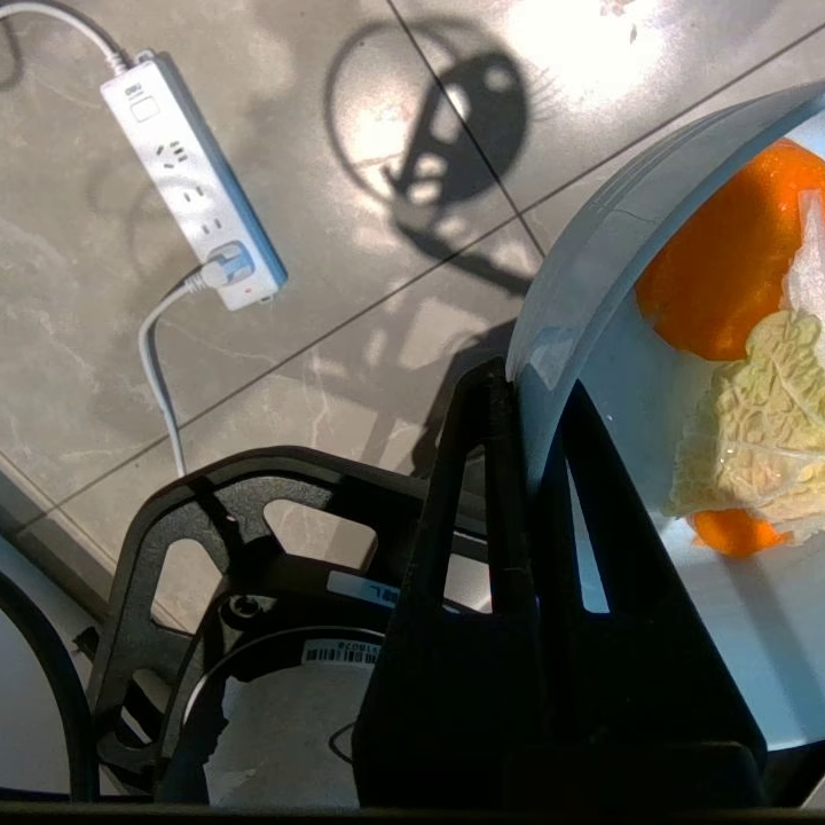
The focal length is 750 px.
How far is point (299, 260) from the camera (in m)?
0.679
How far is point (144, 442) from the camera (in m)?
0.774
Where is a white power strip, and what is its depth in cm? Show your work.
Location: (149, 101)
Opposite edges: (164, 199), (225, 163)
Apparent size = sqrt((225 - 164)^2 + (199 - 163)^2) = 71 px
True size: about 6.0 cm
Depth = focal length * true size / apparent size = 750 * 6.0 / 71 = 63.4 cm
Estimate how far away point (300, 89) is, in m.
0.614
